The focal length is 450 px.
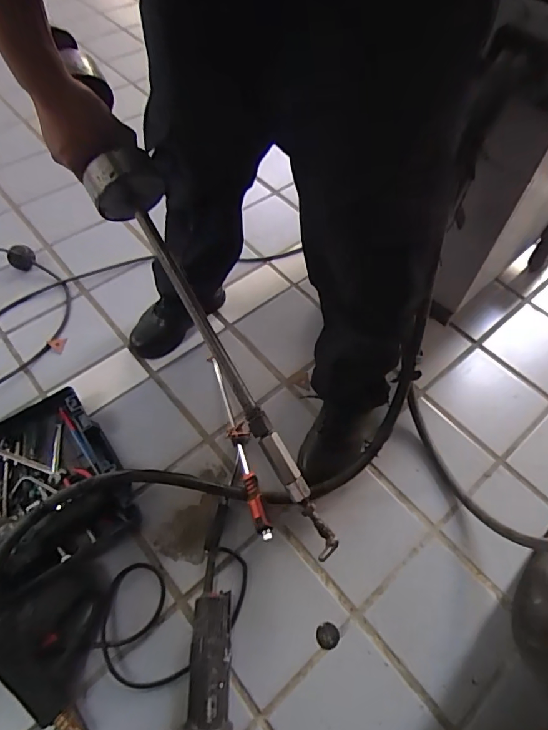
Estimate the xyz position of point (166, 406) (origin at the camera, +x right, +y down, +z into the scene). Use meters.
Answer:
(-0.240, 0.093, 1.012)

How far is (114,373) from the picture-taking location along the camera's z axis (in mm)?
1034

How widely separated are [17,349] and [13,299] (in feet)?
0.58

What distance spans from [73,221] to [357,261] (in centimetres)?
102.9

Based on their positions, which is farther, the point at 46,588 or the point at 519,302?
the point at 519,302

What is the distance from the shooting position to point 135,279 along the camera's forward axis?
3.688ft

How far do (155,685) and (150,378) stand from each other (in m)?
0.59

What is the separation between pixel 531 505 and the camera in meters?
0.88

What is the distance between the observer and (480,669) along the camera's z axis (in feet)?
2.43

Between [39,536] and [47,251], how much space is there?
0.84m

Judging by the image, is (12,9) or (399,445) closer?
(12,9)

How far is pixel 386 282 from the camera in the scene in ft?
1.97

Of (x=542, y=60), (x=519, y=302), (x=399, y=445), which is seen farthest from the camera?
(x=519, y=302)

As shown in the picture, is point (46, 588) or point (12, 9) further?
point (46, 588)

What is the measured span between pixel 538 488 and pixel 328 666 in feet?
1.73

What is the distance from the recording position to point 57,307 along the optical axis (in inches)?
45.46

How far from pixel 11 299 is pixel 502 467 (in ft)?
4.06

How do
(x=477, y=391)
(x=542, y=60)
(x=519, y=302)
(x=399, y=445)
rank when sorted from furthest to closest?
(x=519, y=302) > (x=477, y=391) > (x=399, y=445) > (x=542, y=60)

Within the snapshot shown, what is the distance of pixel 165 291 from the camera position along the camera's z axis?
1.02 m

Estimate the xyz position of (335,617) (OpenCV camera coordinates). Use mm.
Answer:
(106, 434, 778)

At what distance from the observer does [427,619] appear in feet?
2.53

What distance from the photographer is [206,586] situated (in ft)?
2.51

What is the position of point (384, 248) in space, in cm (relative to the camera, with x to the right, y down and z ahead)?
(14.5, -15.2, 59.2)
